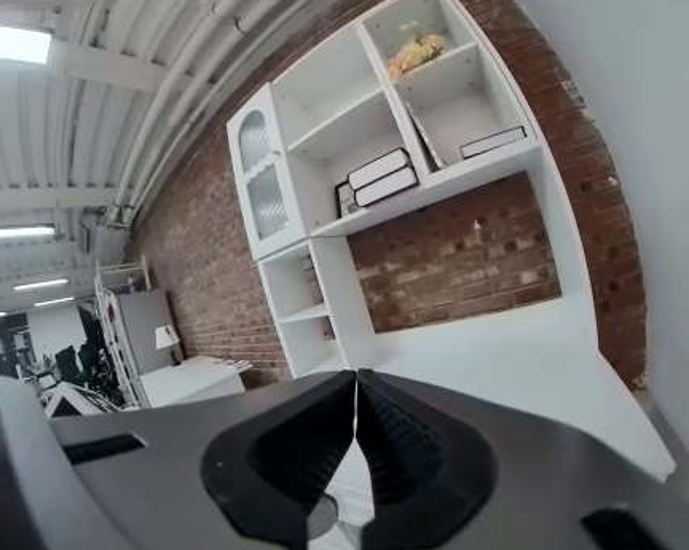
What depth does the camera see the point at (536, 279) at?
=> Approximately 27.4 inches.
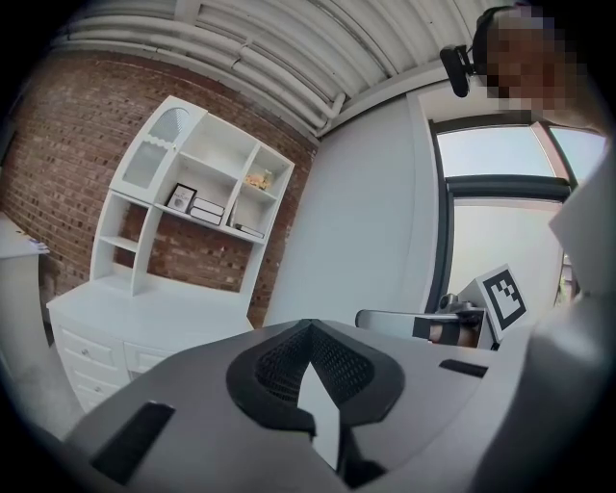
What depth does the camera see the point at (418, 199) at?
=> Approximately 23.5 inches.
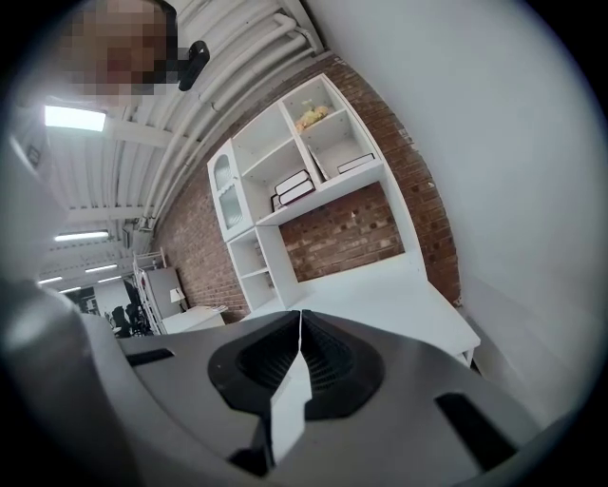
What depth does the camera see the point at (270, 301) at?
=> Approximately 38.3 inches.
